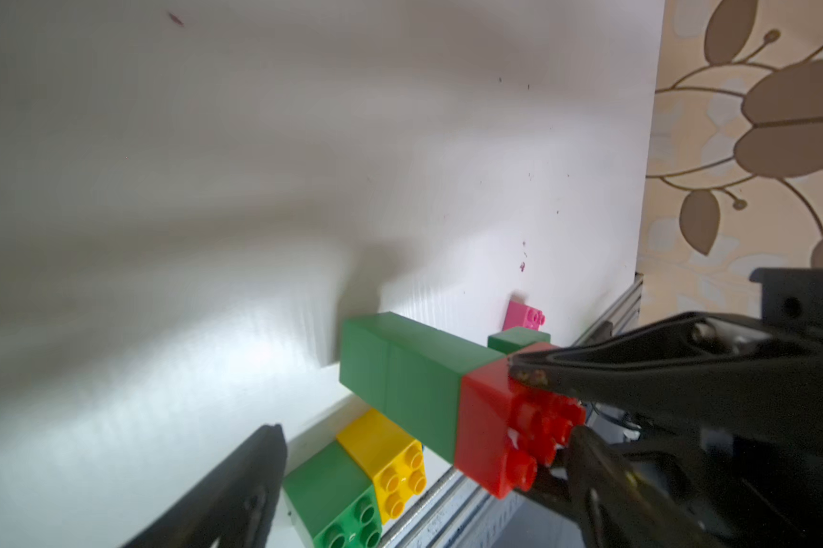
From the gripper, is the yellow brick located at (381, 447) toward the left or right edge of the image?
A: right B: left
B

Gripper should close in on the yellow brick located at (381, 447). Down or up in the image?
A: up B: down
B

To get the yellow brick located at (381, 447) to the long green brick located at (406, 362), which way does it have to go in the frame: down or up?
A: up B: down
A

